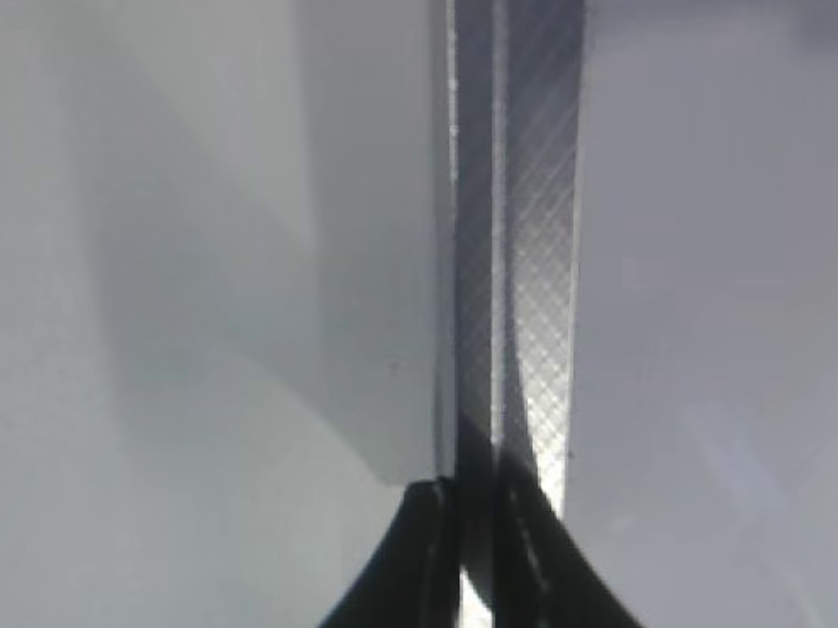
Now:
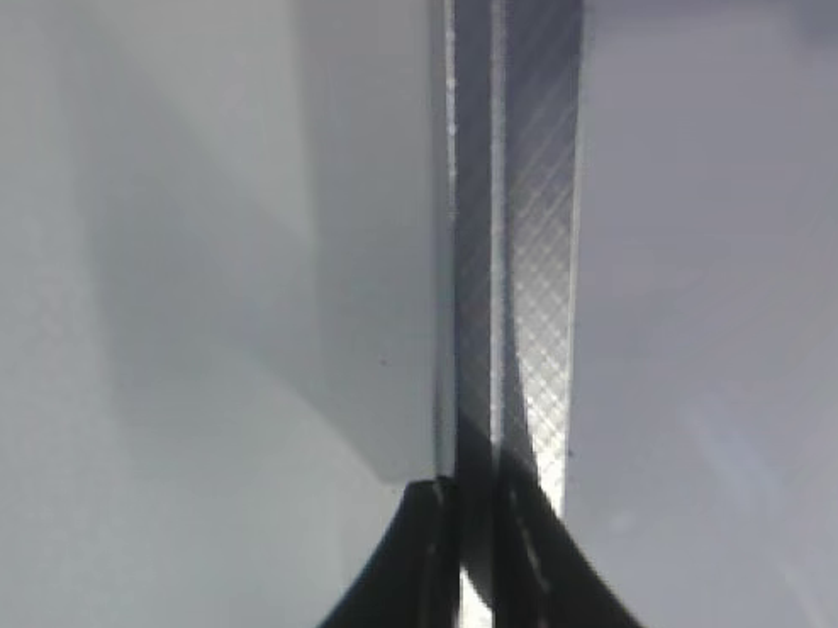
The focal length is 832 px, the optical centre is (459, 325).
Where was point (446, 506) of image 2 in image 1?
on the gripper
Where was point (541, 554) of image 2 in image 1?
on the gripper
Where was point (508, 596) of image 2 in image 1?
on the gripper
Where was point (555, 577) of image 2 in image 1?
on the gripper
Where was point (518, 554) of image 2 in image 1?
on the gripper
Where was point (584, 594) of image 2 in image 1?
on the gripper
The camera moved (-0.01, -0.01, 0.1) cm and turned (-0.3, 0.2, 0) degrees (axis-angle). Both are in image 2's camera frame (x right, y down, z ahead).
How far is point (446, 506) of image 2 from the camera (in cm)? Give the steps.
In image 1: it moves with the camera, so can't triangulate
Depth by eye ≈ 10.6 cm
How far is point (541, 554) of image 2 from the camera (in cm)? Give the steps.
In image 1: it moves with the camera, so can't triangulate
Depth by eye ≈ 9.4 cm
